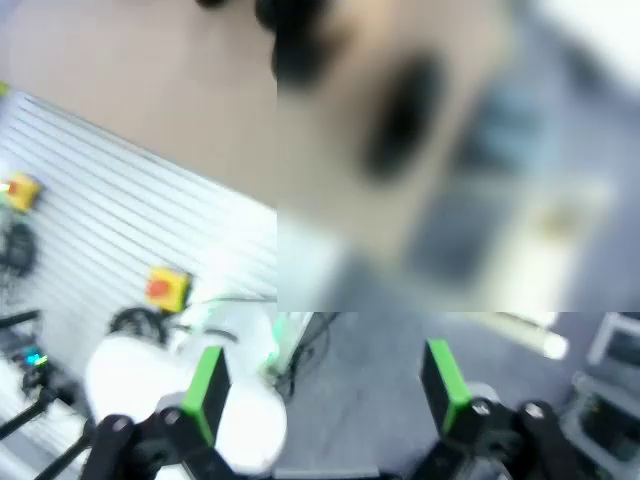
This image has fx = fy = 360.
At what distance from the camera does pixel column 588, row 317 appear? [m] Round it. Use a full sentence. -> From the lens, pixel column 588, row 317 is about 1.53 m away.
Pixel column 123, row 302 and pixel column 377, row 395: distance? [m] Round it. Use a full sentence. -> The distance of pixel column 123, row 302 from pixel column 377, row 395 is about 1.16 m.
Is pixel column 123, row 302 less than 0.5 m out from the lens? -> no
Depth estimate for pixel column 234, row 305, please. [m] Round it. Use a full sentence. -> The distance from the camera to pixel column 234, row 305 is 0.70 m.
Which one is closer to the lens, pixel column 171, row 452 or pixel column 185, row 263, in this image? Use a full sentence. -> Between pixel column 171, row 452 and pixel column 185, row 263, the one closer to the camera is pixel column 171, row 452.
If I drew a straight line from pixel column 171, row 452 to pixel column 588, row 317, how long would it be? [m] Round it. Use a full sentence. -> The distance from pixel column 171, row 452 to pixel column 588, row 317 is 2.08 m.
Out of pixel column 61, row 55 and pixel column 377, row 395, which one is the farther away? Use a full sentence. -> In this photo, of pixel column 61, row 55 and pixel column 377, row 395, the more distant one is pixel column 377, row 395.
